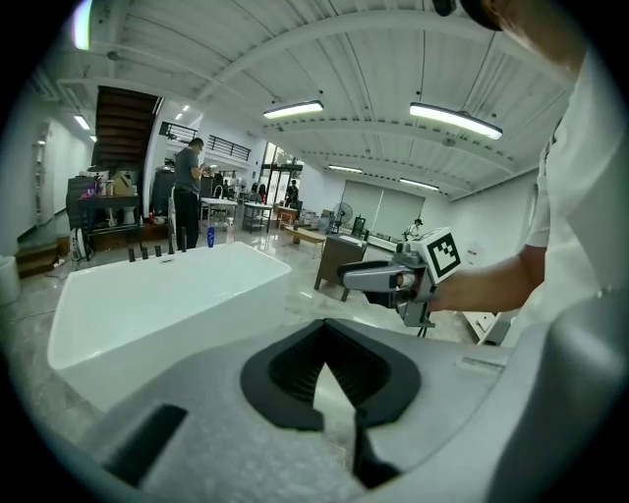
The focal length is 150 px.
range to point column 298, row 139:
3.8 m.
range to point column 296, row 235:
3.4 m.
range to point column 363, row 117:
2.1 m.
